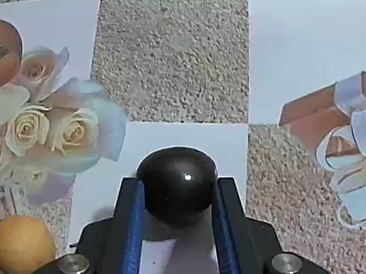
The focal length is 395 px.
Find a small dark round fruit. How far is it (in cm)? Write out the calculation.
Location: (175, 175)
Edge pixels: (168, 148), (192, 225)
Size in pixels = √((192 − 168)² + (225 − 148)²) = 81 px
Actual size ≈ 2.7 cm
Distance = focal length × actual size ÷ size in pixels = 395 × 2.7 ÷ 81 = 13.2 cm
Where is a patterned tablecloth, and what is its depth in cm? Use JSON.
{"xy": [175, 45], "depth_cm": 16.1}
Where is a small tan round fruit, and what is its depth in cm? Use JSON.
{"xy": [21, 245], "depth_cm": 12.4}
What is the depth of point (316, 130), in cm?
13.7
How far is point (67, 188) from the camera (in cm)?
15.0
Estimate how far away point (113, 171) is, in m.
0.148
